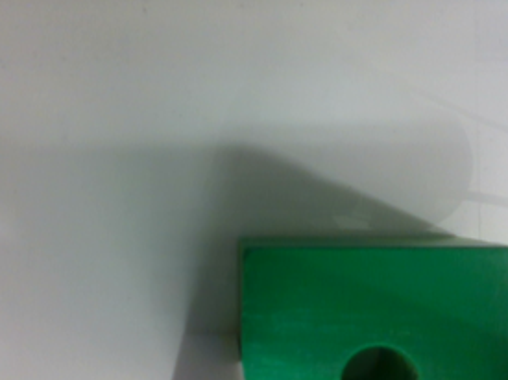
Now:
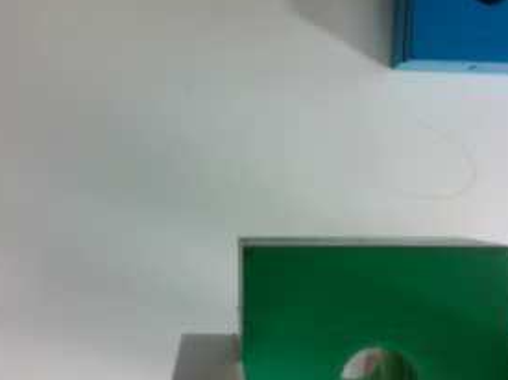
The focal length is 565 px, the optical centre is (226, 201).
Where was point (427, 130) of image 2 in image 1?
out of view
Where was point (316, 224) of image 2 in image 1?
hidden
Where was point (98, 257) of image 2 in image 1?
out of view
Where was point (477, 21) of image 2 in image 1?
out of view
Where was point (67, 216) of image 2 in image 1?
out of view
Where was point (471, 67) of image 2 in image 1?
out of view
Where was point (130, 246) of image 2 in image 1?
[27, 316]
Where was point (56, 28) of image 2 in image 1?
out of view
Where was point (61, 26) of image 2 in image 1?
out of view
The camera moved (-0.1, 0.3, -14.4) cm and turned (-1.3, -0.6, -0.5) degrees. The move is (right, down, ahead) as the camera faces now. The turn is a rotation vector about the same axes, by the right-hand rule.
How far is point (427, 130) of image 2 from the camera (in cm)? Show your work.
In image 1: out of view, so can't triangulate
Depth ≈ 29.3 cm
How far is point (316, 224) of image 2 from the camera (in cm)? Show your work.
In image 1: hidden, so can't triangulate
Depth ≈ 29.6 cm
